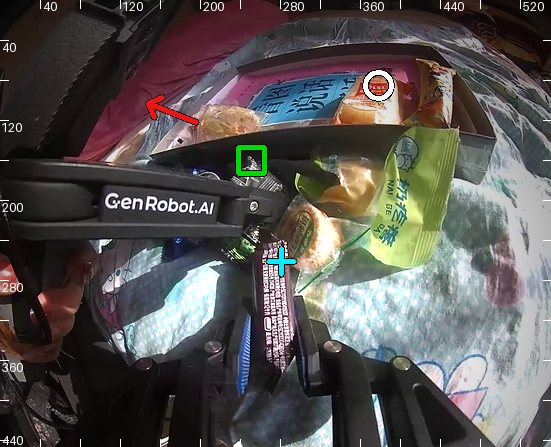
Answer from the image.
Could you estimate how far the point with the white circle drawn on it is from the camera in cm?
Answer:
approximately 14.7 centimeters
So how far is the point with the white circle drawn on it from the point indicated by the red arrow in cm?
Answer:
approximately 62.0 centimeters
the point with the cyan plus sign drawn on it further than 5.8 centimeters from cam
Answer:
yes
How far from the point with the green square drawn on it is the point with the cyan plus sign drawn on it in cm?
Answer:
approximately 7.5 centimeters
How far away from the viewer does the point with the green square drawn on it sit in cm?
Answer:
approximately 15.0 centimeters
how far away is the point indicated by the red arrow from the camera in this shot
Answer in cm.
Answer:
approximately 51.3 centimeters
